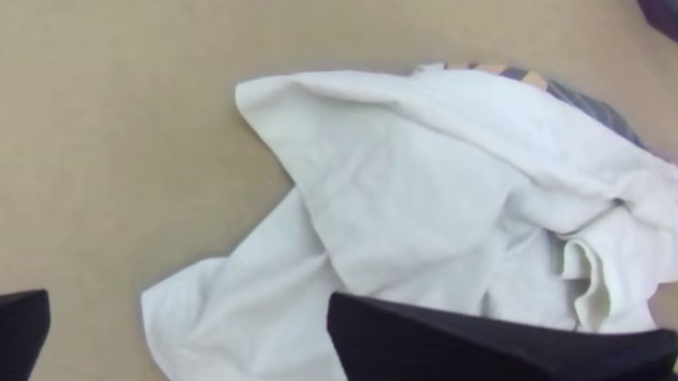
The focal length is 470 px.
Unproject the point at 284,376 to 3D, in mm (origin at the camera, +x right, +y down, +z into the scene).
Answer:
(-26, 104, 251)

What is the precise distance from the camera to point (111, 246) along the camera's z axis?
9.89 inches

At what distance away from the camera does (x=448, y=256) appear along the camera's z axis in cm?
23.7

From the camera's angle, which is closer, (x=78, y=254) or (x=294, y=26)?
(x=78, y=254)

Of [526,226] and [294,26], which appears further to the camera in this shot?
[294,26]

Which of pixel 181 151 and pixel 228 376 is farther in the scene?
pixel 181 151

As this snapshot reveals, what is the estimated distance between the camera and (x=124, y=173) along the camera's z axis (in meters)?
0.264

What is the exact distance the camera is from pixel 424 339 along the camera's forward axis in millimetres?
77

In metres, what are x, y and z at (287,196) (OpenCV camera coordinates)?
(-0.031, 0.004, 0.286)

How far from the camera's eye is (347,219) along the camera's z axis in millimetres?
248

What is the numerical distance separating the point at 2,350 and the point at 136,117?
232 millimetres

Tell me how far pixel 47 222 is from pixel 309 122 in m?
0.170

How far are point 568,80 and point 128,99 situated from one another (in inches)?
14.90

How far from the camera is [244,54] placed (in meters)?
0.310

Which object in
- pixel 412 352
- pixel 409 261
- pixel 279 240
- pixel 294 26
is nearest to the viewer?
pixel 412 352

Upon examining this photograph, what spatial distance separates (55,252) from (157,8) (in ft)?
0.606

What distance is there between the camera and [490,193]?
253 mm

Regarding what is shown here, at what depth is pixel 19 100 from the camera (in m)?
0.255

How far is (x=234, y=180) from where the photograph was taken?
28.4 centimetres

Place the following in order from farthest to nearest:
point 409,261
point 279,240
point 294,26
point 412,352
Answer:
point 294,26
point 279,240
point 409,261
point 412,352

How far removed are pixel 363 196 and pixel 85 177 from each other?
6.48 inches

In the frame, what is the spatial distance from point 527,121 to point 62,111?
299 mm

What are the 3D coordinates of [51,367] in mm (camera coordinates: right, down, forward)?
(-158, 106, 221)
